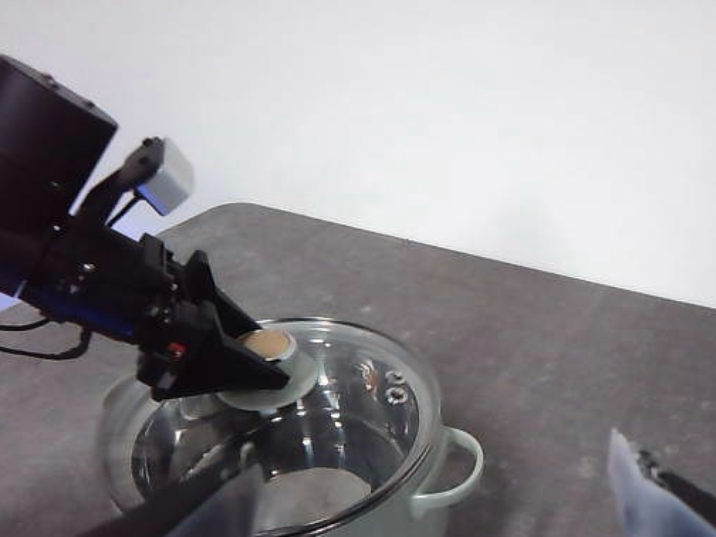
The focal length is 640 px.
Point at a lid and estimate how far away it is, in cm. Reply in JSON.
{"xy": [335, 448], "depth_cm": 54.6}
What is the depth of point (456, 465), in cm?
59.0
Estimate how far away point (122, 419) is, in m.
0.454
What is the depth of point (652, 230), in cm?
78.7
